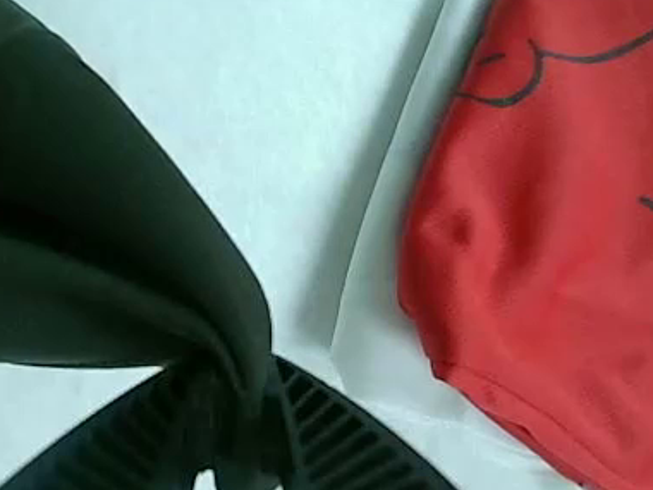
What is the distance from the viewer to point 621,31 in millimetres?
232

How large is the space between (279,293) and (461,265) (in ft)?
0.20

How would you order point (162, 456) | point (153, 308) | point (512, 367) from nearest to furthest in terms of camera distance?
point (162, 456) < point (153, 308) < point (512, 367)

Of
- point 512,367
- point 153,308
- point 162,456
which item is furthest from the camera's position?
point 512,367

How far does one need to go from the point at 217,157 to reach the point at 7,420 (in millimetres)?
100

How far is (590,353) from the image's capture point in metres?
0.22

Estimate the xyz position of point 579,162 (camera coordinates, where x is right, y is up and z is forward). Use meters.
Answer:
(0.072, 0.023, 0.226)

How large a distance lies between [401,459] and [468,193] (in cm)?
12.6

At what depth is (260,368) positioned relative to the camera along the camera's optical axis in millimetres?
136

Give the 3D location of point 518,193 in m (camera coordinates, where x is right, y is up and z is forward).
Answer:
(0.054, 0.014, 0.222)

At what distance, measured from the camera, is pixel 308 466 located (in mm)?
104

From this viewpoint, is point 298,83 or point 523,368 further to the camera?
point 298,83

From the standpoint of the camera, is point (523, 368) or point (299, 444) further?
point (523, 368)

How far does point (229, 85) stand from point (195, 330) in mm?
117

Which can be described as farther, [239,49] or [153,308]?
[239,49]

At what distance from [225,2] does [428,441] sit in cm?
15.3

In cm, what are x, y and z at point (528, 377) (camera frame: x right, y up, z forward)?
(5.4, -3.5, 20.9)

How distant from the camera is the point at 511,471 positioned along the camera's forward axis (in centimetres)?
25.6

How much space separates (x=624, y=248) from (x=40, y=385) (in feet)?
0.57

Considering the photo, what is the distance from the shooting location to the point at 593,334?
0.734 ft

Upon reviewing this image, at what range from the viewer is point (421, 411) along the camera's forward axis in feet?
0.72

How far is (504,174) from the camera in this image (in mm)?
223

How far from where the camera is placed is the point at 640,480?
223 millimetres
